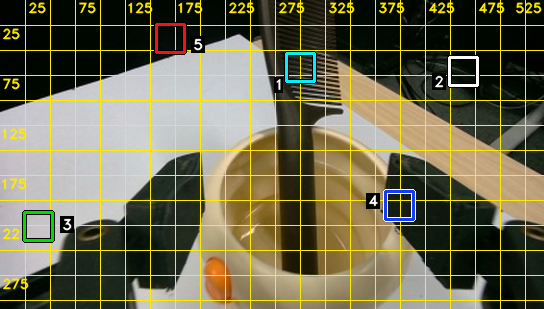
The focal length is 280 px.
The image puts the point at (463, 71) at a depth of 155 cm.
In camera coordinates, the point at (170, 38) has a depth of 59 cm.
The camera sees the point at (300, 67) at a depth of 13 cm.
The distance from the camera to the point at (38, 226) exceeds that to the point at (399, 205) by 13 cm.
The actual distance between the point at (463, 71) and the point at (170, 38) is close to 162 cm.
